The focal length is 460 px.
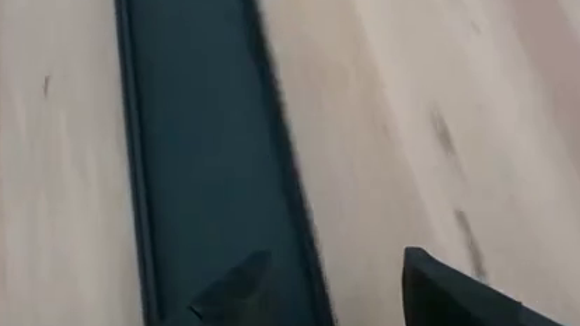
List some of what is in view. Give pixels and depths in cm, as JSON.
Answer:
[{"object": "flat dark strip", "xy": [201, 142], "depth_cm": 15.7}]

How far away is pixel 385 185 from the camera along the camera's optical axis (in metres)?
0.155

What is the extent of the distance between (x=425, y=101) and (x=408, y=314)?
3.76 inches

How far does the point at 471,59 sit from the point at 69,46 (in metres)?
0.155

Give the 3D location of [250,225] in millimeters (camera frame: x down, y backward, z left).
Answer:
(20, -145, 13)

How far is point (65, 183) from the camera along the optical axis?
0.148 m

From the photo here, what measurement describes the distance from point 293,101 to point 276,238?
0.053 metres

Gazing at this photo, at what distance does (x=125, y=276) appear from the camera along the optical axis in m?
0.136

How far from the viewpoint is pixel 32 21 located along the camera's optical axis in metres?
0.175

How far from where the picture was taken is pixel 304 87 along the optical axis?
0.561 ft

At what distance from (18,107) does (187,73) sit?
5.9cm

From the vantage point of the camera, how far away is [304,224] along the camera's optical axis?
147mm

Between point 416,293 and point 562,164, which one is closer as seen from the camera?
point 416,293

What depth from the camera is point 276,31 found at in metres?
0.182

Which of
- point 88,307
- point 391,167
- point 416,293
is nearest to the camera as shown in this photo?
point 416,293

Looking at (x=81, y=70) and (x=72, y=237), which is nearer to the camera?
(x=72, y=237)

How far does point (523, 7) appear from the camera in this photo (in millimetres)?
195

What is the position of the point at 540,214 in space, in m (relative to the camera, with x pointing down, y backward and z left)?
(0.018, -0.153, -0.086)
